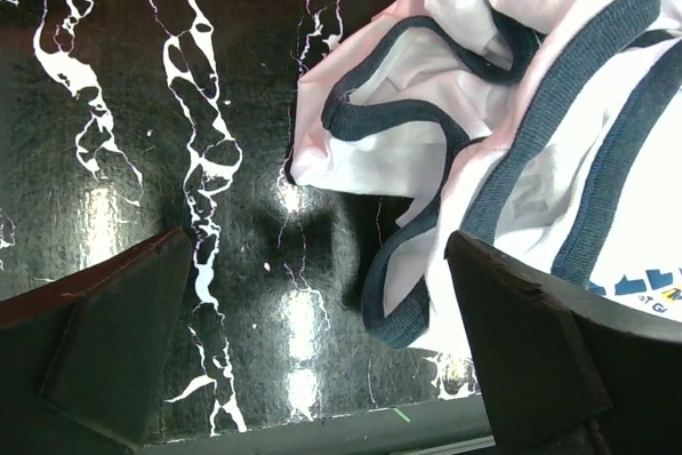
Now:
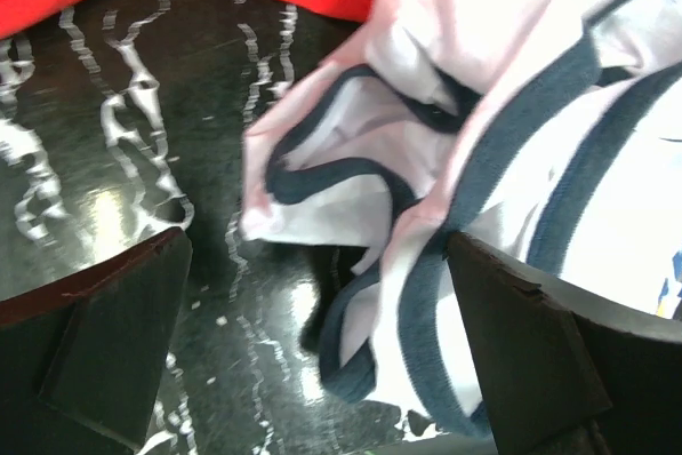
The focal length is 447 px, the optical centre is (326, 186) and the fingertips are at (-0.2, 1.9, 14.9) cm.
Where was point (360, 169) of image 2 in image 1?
[415, 114]
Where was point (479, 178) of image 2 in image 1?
[546, 109]
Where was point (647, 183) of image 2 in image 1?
out of view
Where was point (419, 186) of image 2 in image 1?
[474, 131]
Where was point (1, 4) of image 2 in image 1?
out of view
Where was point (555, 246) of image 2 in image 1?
[611, 184]
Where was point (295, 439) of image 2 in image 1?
[333, 390]
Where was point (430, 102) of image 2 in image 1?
[483, 53]
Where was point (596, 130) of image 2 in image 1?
[647, 80]
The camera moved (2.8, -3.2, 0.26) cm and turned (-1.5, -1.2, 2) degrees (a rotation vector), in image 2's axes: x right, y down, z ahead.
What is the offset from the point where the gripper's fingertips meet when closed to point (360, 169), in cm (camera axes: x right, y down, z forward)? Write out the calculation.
Match in image 1: (415, 114)
Lens distortion: small
Corrected for the turn = (415, 114) rotated by (1.5, 1.2, -2) degrees = (422, 98)
Disparity in y = 98 - 169 = -71 px
Pixels from centre = 98 - 186 = -88 px
Depth = (focal length * move down - pixels from centre * move ahead) / disparity = (447 * (-3.2) - (-88) * 0.26) / (-71) = (-1430.4 - (-22.88)) / (-71) = -1407.52 / (-71) = 19.8 cm
Right of the camera = (x - centre x) * depth / focal length = (360 - 326) * 19.8 / 447 = 1.5 cm
Down from the camera = (y - centre y) * depth / focal length = (169 - 186) * 19.8 / 447 = -0.8 cm
From the fingertips = (right, down, depth) - fingertips = (1.5, -0.8, 19.8) - (-0.2, 1.9, 14.9) = (1.7, -2.7, 4.9) cm
Between the fingers? no
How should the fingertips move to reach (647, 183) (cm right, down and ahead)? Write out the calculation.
Match in image 1: out of view, so can't triangulate
Depth ~ 19.1 cm
Right of the camera ~ 13.9 cm
Down from the camera ~ -0.1 cm
From the fingertips = (right, down, depth) - fingertips = (13.9, -0.1, 19.1) - (-0.2, 1.9, 14.9) = (14.1, -2.0, 4.2) cm
Between the fingers? no
